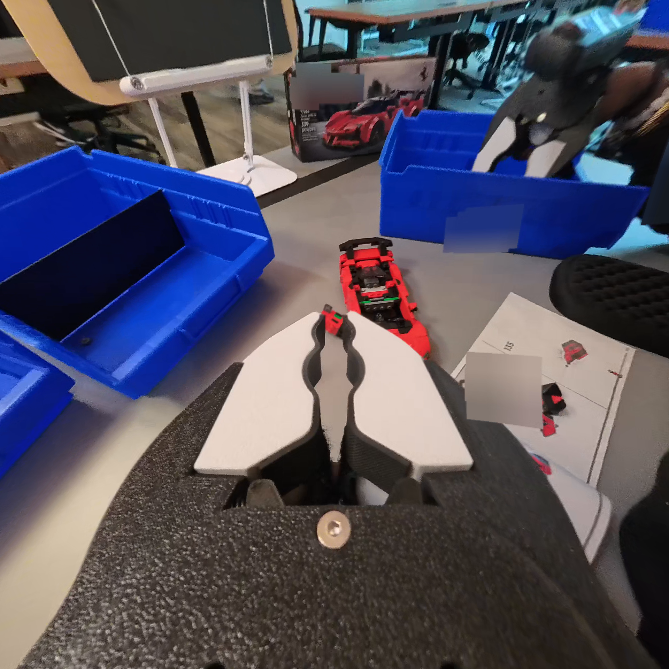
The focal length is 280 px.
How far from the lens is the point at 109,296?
321mm

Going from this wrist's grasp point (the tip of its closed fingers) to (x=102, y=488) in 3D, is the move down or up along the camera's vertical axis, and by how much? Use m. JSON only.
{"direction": "down", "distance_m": 0.126}

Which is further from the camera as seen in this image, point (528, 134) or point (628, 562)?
point (528, 134)

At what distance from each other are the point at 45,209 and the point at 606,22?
0.60 meters

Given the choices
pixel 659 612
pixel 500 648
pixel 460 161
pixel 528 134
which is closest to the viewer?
pixel 500 648

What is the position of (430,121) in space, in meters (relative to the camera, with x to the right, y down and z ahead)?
(0.154, -0.342, 0.450)

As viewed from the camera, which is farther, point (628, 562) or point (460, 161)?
point (460, 161)

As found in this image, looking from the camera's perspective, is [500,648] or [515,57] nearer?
[500,648]

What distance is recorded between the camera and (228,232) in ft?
1.08

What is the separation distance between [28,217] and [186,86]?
0.26m

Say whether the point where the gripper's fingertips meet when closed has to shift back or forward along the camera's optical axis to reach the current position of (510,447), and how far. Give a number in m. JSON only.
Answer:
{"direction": "back", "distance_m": 0.077}

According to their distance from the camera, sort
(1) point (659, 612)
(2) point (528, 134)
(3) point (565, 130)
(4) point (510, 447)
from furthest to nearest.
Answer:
1. (2) point (528, 134)
2. (3) point (565, 130)
3. (1) point (659, 612)
4. (4) point (510, 447)

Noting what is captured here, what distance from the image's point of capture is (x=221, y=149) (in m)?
2.40

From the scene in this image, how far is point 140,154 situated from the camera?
230.8cm

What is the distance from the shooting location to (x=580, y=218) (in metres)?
0.33

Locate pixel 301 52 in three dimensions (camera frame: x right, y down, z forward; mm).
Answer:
(-290, -2479, 2470)

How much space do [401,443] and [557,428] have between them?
0.25 metres

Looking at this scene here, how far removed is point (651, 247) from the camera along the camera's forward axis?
389mm

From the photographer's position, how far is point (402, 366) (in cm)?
9.3

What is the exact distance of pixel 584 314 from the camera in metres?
0.30

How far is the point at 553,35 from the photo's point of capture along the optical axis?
22.4 centimetres

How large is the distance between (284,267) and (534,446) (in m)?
0.33

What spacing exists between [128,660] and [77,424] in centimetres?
28.7

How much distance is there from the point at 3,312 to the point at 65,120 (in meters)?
2.59

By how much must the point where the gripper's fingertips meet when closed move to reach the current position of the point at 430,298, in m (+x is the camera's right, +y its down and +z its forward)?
(0.115, -0.035, 0.192)

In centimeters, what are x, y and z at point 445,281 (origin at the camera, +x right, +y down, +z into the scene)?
(14.0, -6.7, 35.4)

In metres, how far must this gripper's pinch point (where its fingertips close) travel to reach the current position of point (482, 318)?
0.24
